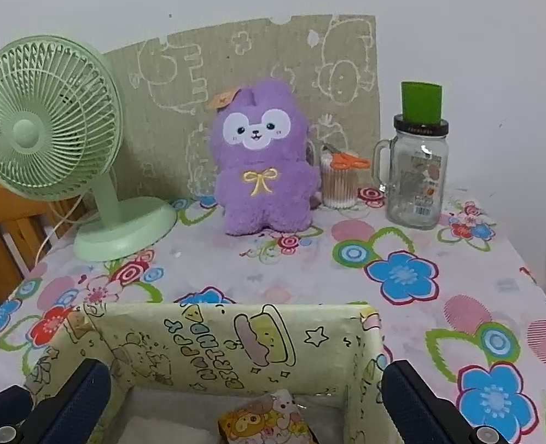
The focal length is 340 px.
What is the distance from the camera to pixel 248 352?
7.60 inches

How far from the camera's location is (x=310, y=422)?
7.78 inches

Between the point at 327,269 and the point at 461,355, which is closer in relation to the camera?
the point at 461,355

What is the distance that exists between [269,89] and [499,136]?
403 mm

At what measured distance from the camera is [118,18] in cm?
43.3

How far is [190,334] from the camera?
19.2 cm

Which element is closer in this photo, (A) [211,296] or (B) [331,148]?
(A) [211,296]

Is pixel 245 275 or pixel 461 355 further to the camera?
pixel 245 275

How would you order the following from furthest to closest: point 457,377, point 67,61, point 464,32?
point 464,32 > point 67,61 > point 457,377

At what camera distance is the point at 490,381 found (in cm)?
21.3

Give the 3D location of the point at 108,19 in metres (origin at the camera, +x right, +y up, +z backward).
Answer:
(-0.256, 0.344, -0.433)

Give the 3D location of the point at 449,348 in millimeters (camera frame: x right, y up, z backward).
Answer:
(157, -104, -251)

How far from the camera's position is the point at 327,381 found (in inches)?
7.83

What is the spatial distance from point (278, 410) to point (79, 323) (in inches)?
5.64

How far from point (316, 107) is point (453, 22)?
10.91 inches

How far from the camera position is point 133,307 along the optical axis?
192mm

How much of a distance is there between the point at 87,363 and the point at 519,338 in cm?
34.2

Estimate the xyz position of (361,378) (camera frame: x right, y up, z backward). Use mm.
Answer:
(46, -77, -152)

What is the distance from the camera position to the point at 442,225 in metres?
0.429

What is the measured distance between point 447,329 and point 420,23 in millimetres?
436

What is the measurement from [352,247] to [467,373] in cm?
20.7

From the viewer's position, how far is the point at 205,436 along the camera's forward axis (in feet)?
0.579

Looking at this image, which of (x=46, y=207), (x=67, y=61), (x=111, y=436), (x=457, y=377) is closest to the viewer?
(x=111, y=436)
